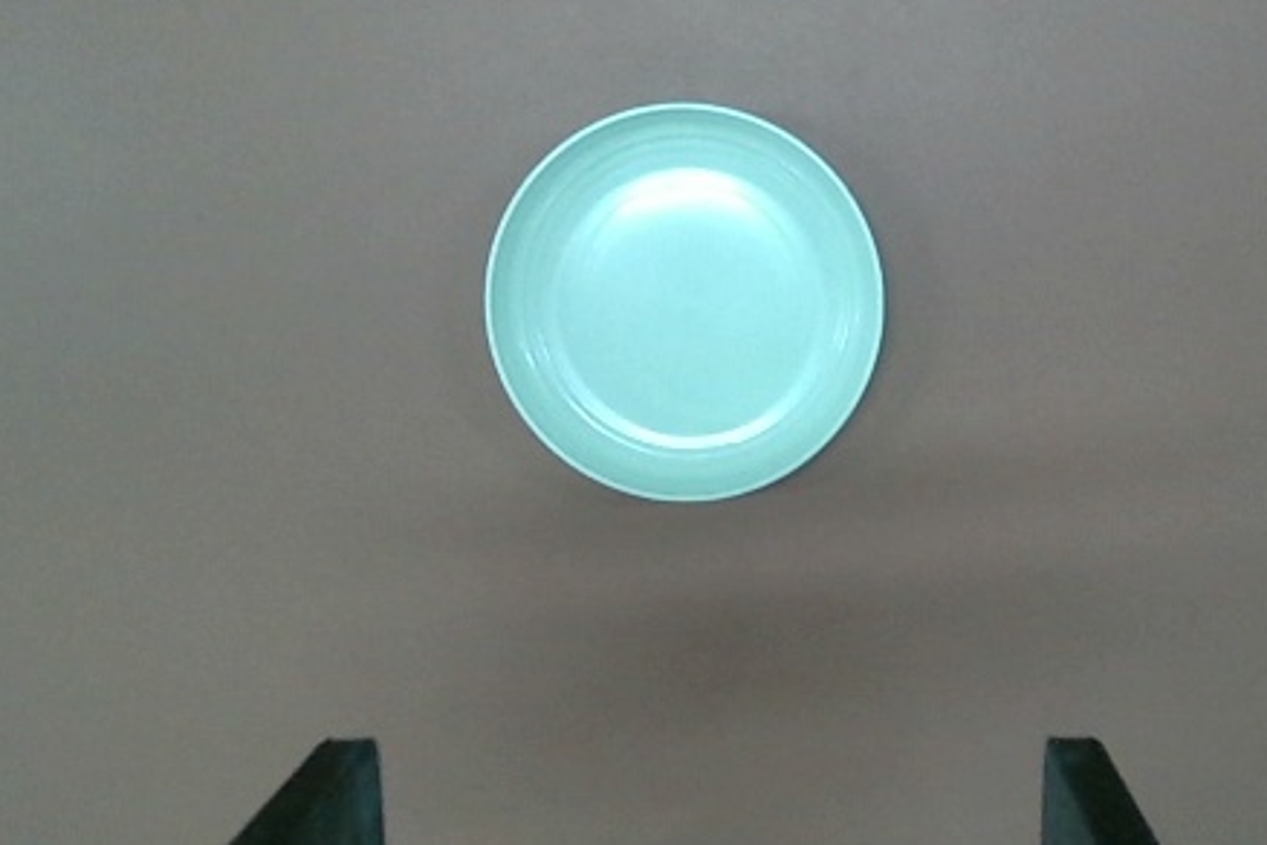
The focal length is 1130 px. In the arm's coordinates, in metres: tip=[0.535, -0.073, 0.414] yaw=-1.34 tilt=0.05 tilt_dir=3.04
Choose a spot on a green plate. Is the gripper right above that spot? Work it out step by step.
Green plate: at (681, 302)
Spot straight below the gripper: (781, 351)
Gap right in the image: about -0.050 m
Gap up in the image: about 0.026 m
Image right, in the arm's axes = (cos(yaw), sin(yaw)) = (cos(-1.34), sin(-1.34)) = (0.229, -0.973)
Image up, in the arm's axes = (-sin(yaw), cos(yaw)) = (0.973, 0.229)
Move = gap right * image right + gap up * image up = -0.050 * (0.229, -0.973) + 0.026 * (0.973, 0.229) = (0.014, 0.055) m
New position = tip + move = (0.535, -0.073) + (0.014, 0.055) = (0.549, -0.018) m
Distance to move = sqrt(0.014^2 + 0.055^2) = 0.057 m
Lined up (within 0.02 m)? 0.057 >= 0.02, so no
